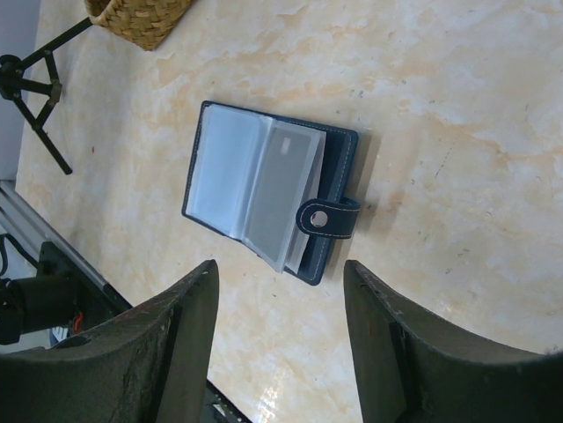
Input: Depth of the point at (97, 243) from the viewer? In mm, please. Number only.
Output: 454
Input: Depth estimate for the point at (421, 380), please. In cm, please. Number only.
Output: 6.3
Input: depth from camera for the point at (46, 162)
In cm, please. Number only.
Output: 53.8
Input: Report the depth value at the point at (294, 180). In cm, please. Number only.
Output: 25.2
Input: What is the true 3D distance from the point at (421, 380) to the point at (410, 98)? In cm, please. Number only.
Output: 19.8
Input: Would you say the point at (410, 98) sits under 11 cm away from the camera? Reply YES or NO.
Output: NO
